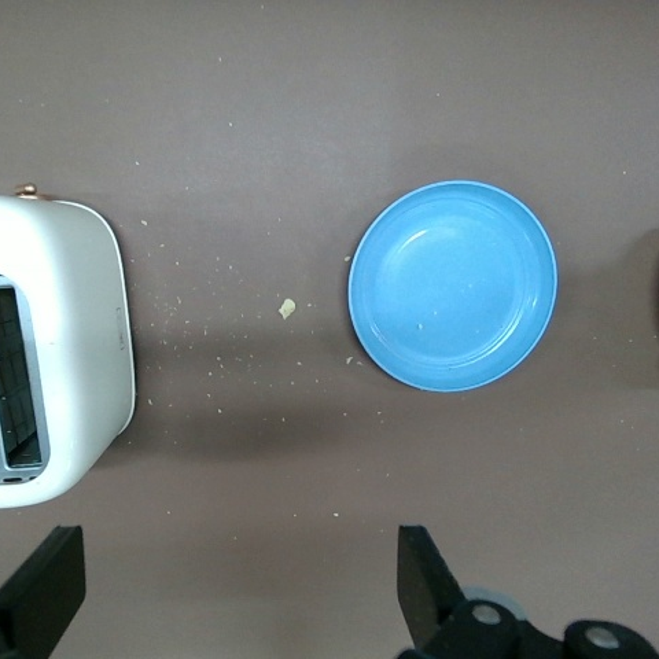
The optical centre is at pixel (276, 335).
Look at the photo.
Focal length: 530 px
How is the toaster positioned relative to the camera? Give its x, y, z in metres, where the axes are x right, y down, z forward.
(-0.163, -0.047, 0.349)

